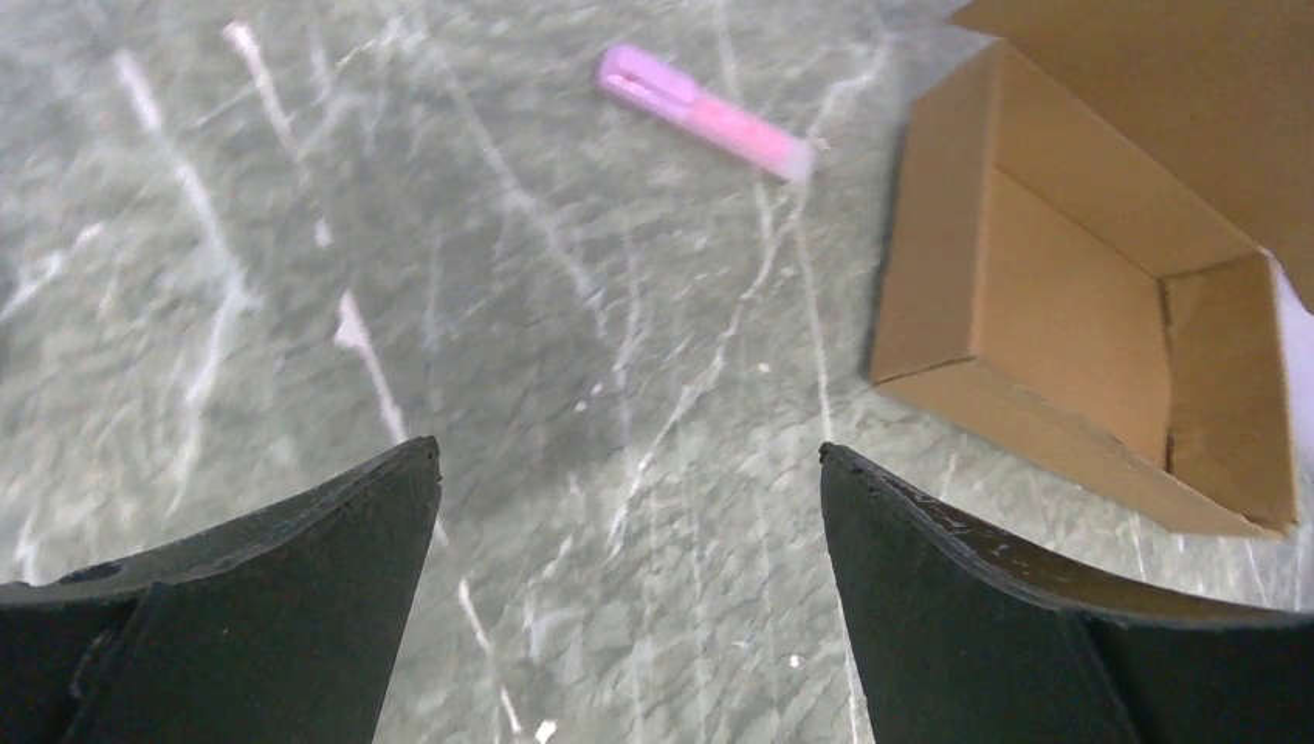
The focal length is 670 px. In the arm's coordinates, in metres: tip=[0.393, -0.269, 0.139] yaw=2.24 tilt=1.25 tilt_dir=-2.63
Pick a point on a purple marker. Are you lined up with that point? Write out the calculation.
Purple marker: at (640, 81)
Spot straight below the gripper: (504, 513)
Offset right in the picture ≈ 0.040 m
Offset up in the picture ≈ 0.195 m
Picture right, in the arm's axes = (cos(yaw), sin(yaw)) = (cos(2.24), sin(2.24)) = (-0.620, 0.784)
Picture up, in the arm's axes = (-sin(yaw), cos(yaw)) = (-0.784, -0.620)
Move = offset right × picture right + offset up × picture up = 0.040 × (-0.620, 0.784) + 0.195 × (-0.784, -0.620) = (-0.178, -0.090) m
Goal = tip + move = (0.393, -0.269) + (-0.178, -0.090) = (0.215, -0.359) m
Length of the move = √((-0.178)² + (-0.090)²) = 0.199 m
Lined up (within 0.02 m)? 0.199 ≥ 0.02, so no
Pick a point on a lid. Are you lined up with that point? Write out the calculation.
Lid: at (1192, 70)
Spot straight below the gripper: (504, 513)
Offset right in the picture ≈ 0.283 m
Offset up in the picture ≈ 0.212 m
Picture right, in the arm's axes = (cos(yaw), sin(yaw)) = (cos(2.24), sin(2.24)) = (-0.620, 0.784)
Picture up, in the arm's axes = (-sin(yaw), cos(yaw)) = (-0.784, -0.620)
Move = offset right × picture right + offset up × picture up = 0.283 × (-0.620, 0.784) + 0.212 × (-0.784, -0.620) = (-0.342, 0.090) m
Goal = tip + move = (0.393, -0.269) + (-0.342, 0.090) = (0.051, -0.179) m
Length of the move = √((-0.342)² + 0.090²) = 0.354 m
Lined up (within 0.02 m)? 0.354 ≥ 0.02, so no
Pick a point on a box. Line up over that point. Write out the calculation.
Box: at (1107, 174)
Spot straight below the gripper: (504, 513)
Offset right in the picture ≈ 0.338 m
Offset up in the picture ≈ 0.220 m
Picture right, in the arm's axes = (cos(yaw), sin(yaw)) = (cos(2.24), sin(2.24)) = (-0.620, 0.784)
Picture up, in the arm's axes = (-sin(yaw), cos(yaw)) = (-0.784, -0.620)
Move = offset right × picture right + offset up × picture up = 0.338 × (-0.620, 0.784) + 0.220 × (-0.784, -0.620) = (-0.382, 0.129) m
Goal = tip + move = (0.393, -0.269) + (-0.382, 0.129) = (0.011, -0.140) m
Length of the move = √((-0.382)² + 0.129²) = 0.403 m
Lined up to begin with (within 0.02 m)? 0.403 ≥ 0.02, so no
